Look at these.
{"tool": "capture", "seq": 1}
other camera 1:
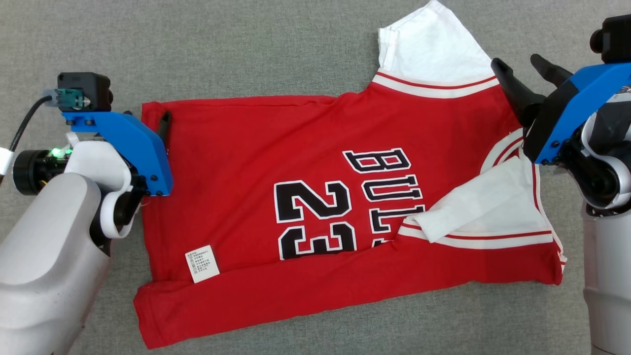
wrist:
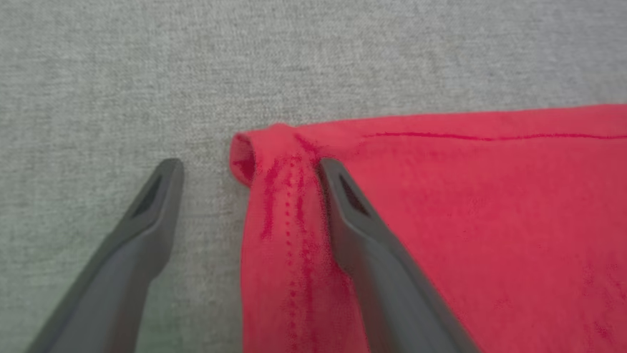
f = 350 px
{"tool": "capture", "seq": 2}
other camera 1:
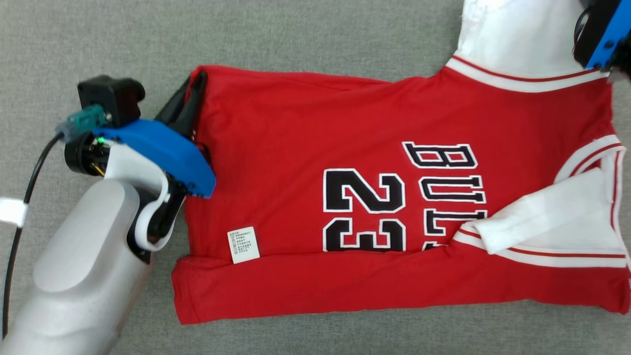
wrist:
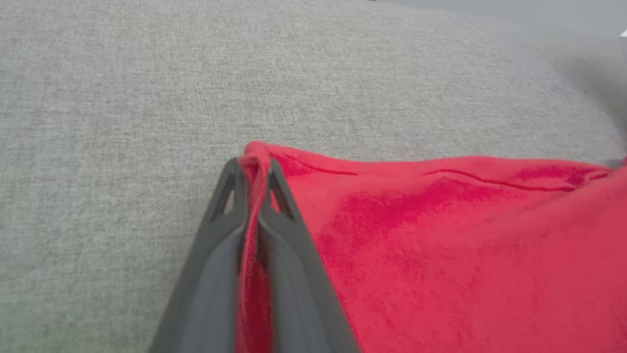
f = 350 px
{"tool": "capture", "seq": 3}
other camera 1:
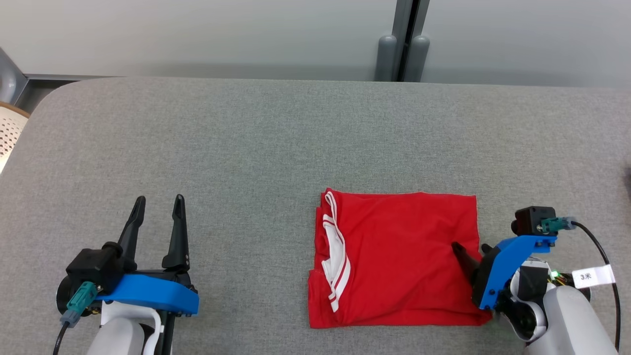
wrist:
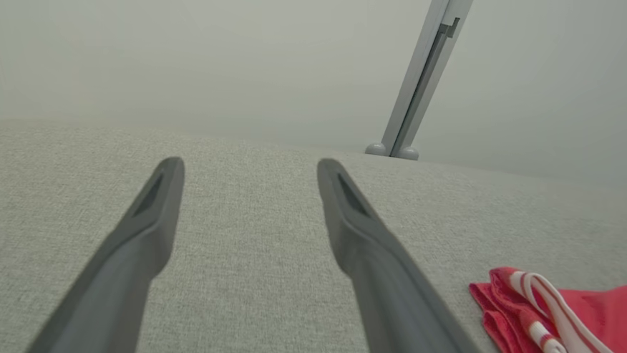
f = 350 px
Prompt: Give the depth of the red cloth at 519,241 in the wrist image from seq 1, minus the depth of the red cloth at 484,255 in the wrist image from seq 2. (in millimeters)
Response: -33 mm

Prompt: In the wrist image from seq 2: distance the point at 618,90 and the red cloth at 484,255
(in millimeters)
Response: 208 mm

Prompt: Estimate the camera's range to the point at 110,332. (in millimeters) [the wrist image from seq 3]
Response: 59 mm

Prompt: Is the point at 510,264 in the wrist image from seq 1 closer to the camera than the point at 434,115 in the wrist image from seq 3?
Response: Yes

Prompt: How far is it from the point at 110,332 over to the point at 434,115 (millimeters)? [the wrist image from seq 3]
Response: 756 mm

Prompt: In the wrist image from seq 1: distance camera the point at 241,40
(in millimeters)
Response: 115 mm

